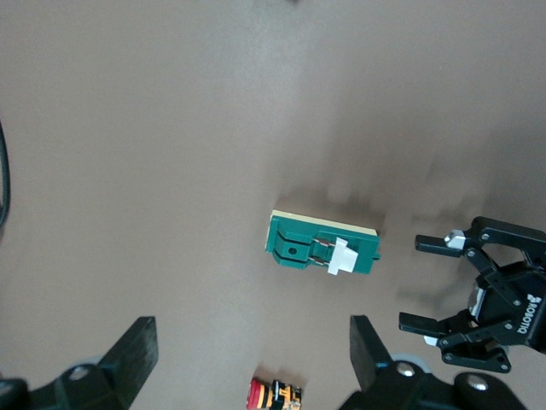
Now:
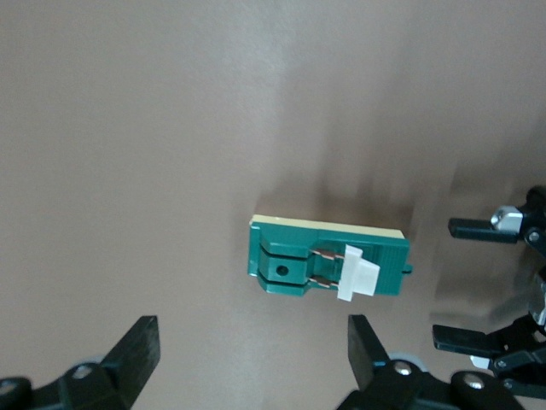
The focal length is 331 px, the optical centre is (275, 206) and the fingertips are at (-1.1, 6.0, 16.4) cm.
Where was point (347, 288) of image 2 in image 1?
[334, 266]
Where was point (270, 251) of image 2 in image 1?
[286, 237]
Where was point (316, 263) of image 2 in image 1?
[315, 247]
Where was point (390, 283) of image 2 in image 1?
[364, 265]
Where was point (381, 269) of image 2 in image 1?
[359, 255]
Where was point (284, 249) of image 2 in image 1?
[295, 237]
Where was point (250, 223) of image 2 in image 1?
[271, 216]
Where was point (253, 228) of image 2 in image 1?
[273, 219]
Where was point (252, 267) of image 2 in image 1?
[269, 247]
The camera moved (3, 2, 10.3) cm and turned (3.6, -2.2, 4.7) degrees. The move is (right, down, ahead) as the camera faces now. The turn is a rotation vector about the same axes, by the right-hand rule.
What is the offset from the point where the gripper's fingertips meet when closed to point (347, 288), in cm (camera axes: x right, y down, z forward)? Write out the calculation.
In image 1: (334, 266)
Lens distortion: small
With the camera's turn undone = (334, 266) rotated by (-3.6, 2.2, -4.7) degrees = (354, 283)
Shift in x = 354 - 347 = 7 px, too small to triangulate
Depth by eye ≈ 22.9 cm
Right of the camera = (x - centre x) × depth / focal length = (347 - 275) × 22.9 / 331 = 5.0 cm
Down from the camera = (y - centre y) × depth / focal length = (288 - 206) × 22.9 / 331 = 5.7 cm
Offset = (right, down, depth) - fingertips = (5.0, 5.7, 22.9) - (-1.1, 6.0, 16.4) = (6.1, -0.3, 6.5) cm
Between the fingers? no
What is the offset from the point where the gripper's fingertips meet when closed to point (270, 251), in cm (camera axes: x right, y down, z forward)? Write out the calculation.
In image 1: (286, 237)
Lens distortion: small
With the camera's turn undone = (286, 237) rotated by (-3.6, 2.2, -4.7) degrees = (302, 257)
Shift in x = 302 - 270 = 32 px
Pixels from centre = 302 - 275 = 27 px
Depth = (focal length × move right - pixels from centre × move ahead) / shift = (331 × 3 - 27 × 10.3) / 32 = (993 - 278.1) / 32 = 714.9 / 32 = 22.3 cm
Right of the camera = (x - centre x) × depth / focal length = (270 - 275) × 22.3 / 331 = -0.3 cm
Down from the camera = (y - centre y) × depth / focal length = (251 - 206) × 22.3 / 331 = 3.0 cm
Offset = (right, down, depth) - fingertips = (-0.3, 3.0, 22.3) - (-1.1, 6.0, 16.4) = (0.8, -3.0, 5.9) cm
Between the fingers? no
